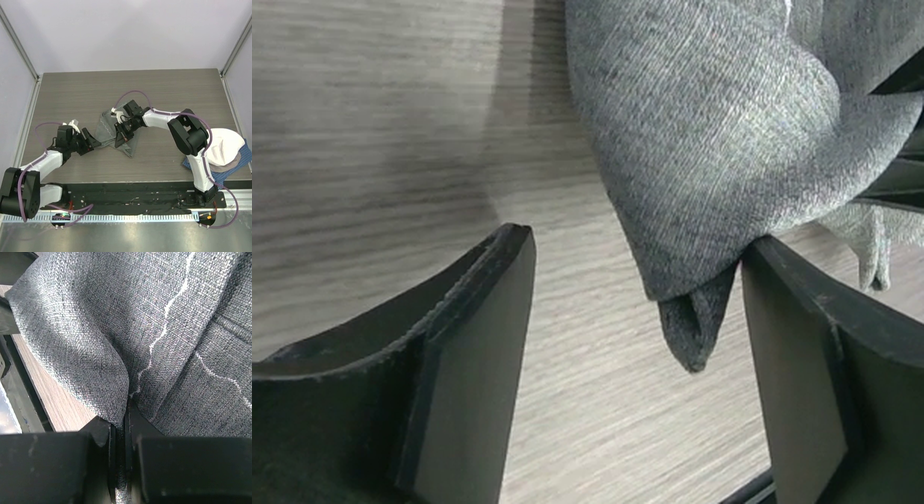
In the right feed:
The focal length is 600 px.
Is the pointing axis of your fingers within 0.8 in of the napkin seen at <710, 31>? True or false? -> False.
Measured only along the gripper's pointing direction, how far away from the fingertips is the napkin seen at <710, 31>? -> 0.036 m from the fingertips.
